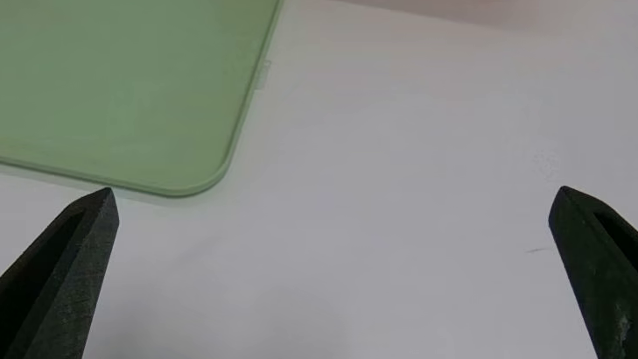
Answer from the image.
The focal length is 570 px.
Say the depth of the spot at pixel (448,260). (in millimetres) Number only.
347

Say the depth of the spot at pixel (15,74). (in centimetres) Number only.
39.6

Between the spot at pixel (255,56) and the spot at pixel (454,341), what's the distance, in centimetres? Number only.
24.7

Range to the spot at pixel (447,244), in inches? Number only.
13.9

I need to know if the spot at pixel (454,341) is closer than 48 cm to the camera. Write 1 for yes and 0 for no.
1

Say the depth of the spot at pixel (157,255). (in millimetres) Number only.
327

